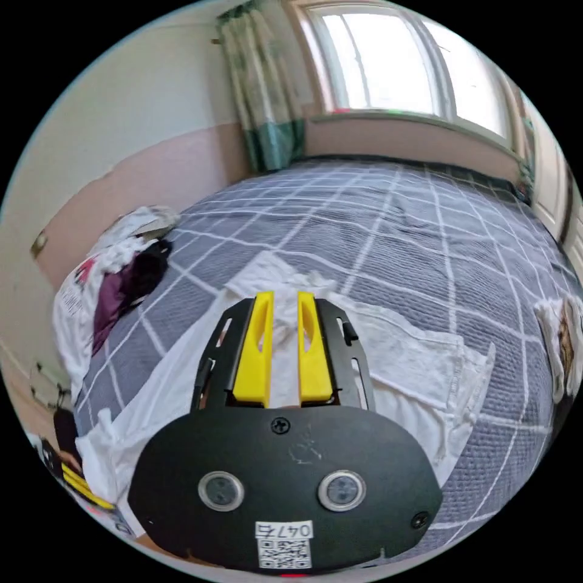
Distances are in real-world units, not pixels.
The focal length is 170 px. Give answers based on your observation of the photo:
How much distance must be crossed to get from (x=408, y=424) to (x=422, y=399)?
31 mm

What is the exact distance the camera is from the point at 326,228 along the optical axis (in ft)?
1.192

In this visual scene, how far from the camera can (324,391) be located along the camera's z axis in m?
0.060

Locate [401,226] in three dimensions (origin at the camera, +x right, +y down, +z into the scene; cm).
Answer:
(25.4, -16.1, 33.5)

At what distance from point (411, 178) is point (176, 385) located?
3.475 feet

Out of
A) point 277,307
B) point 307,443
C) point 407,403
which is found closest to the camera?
point 307,443

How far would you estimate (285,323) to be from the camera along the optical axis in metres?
0.220

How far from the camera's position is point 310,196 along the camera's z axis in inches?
20.47

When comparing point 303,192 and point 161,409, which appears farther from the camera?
point 303,192

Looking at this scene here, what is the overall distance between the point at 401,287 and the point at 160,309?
45.3 centimetres

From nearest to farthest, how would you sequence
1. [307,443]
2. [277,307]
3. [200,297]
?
[307,443] → [277,307] → [200,297]

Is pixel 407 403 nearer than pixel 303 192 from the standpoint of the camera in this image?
Yes

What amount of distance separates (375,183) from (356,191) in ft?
0.491

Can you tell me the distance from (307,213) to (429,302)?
36.0 centimetres

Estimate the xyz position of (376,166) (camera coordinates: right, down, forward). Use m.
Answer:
(0.492, -0.760, 0.763)

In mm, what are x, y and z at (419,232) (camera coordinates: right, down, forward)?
(289, -145, 313)

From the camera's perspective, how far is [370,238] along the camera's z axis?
0.323 metres

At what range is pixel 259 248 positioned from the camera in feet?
1.175

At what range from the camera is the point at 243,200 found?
0.661m

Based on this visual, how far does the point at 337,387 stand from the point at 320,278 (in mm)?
222

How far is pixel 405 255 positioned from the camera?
27.8cm

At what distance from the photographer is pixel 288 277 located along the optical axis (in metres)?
0.259

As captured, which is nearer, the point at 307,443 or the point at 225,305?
the point at 307,443
